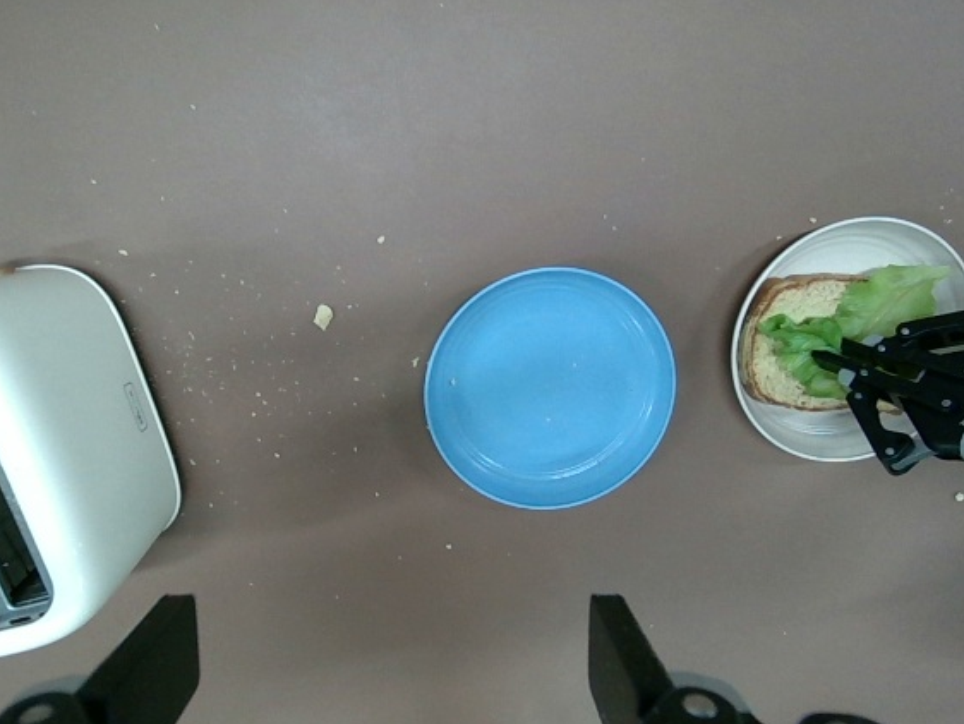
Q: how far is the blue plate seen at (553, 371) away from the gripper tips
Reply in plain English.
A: The gap between the jaw tips and the blue plate seen at (553, 371) is about 15.2 in.
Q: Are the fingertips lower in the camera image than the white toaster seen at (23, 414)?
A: Yes.
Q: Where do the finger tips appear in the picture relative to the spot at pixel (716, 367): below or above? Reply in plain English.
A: In the picture, the finger tips are below the spot at pixel (716, 367).
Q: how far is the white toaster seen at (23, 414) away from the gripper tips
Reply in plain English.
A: The gap between the jaw tips and the white toaster seen at (23, 414) is about 12.1 in.
